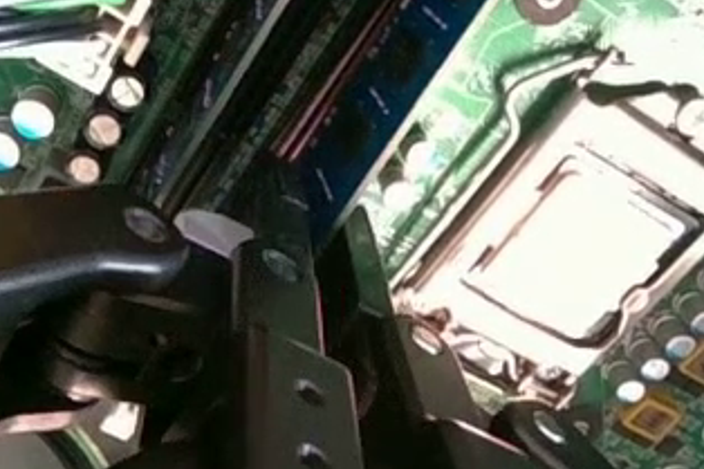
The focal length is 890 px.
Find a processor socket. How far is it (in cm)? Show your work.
Position in the image: (604, 212)
Edges: (483, 339), (675, 135)
Apparent size = √((675 − 483)² + (339 − 135)²) = 280 px
Physical size ≈ 5.6 cm
Distance from the camera = focal length × physical size ÷ apparent size = 890 × 5.6 ÷ 280 = 17.8 cm
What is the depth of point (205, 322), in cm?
11.5
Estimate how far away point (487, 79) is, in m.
0.17
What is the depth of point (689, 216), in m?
0.17
